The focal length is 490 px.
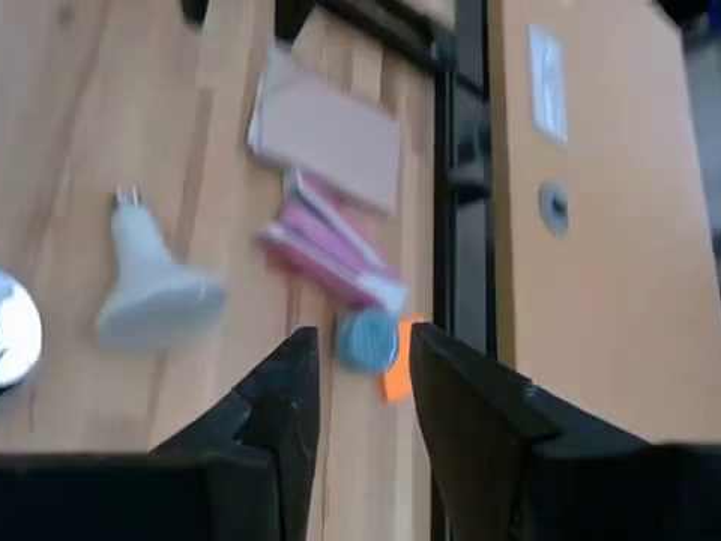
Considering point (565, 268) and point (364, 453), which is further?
point (565, 268)

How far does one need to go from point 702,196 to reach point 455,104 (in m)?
0.794

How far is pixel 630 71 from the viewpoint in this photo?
99.2 cm

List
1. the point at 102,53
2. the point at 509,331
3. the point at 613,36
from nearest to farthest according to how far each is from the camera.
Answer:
the point at 102,53 → the point at 509,331 → the point at 613,36

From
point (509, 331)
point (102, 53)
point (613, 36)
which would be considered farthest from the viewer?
point (613, 36)

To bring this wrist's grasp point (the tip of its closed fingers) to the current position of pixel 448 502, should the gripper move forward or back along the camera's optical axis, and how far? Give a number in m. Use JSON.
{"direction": "back", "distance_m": 0.024}

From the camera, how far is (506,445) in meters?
0.065

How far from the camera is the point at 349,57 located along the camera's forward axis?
0.565m

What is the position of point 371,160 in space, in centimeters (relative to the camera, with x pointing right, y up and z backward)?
(1.1, 12.2, -54.5)

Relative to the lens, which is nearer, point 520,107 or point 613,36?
point 520,107

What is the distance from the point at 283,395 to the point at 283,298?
0.385m

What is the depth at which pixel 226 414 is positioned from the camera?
2.57 inches

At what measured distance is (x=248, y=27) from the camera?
0.484 meters

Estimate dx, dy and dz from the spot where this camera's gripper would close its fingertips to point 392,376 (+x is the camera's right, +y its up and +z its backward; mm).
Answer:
(33, -92, -405)

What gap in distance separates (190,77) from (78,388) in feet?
0.927

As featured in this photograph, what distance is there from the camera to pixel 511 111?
669mm

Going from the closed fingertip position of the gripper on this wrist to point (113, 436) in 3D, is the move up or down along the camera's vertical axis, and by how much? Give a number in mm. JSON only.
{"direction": "down", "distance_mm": 102}

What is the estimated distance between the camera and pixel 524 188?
656mm

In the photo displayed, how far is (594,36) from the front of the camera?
0.908 m

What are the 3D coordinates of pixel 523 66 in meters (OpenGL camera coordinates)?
(0.230, 0.289, -0.714)

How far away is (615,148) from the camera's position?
87.4 cm

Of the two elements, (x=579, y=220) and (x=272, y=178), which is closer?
(x=272, y=178)

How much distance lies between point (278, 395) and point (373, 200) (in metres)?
0.475

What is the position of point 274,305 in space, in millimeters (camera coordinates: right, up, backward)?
(-80, -32, -443)

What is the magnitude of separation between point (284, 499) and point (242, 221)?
1.268 feet

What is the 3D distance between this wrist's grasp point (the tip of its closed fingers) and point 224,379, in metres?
0.320

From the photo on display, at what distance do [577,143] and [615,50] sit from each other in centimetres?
31.9
